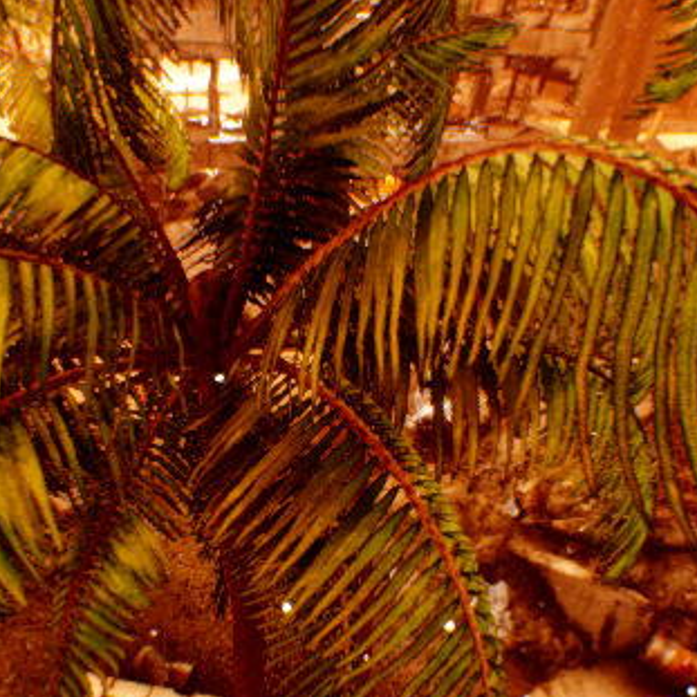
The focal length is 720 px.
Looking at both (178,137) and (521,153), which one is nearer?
(521,153)

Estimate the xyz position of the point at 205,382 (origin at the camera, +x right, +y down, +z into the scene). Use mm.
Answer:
(-666, 170, 3281)

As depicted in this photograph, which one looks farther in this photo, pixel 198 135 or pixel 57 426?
pixel 198 135

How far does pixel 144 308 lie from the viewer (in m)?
2.74

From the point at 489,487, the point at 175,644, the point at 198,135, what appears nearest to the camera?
the point at 175,644

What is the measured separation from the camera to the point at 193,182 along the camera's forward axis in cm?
2550

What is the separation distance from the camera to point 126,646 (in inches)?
409

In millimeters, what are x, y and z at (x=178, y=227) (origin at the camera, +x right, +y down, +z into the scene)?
(-4601, -3108, 19578)

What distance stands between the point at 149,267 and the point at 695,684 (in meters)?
9.47

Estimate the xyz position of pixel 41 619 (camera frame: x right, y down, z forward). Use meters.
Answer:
(-4.77, 4.22, 10.43)

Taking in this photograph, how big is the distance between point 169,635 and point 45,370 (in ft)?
31.8

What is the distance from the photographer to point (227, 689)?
31.4 ft

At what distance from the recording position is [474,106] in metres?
29.0

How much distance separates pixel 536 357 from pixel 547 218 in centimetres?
32

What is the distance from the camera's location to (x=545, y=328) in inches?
66.1

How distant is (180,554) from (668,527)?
7.98 meters

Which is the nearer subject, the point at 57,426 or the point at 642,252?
the point at 642,252

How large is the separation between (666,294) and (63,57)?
8.27 ft

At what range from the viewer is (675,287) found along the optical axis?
153cm

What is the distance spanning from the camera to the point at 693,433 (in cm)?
152

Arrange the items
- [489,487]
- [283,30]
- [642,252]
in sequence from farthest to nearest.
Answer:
[489,487]
[283,30]
[642,252]

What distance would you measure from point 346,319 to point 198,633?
991 centimetres

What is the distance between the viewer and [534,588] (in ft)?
36.1
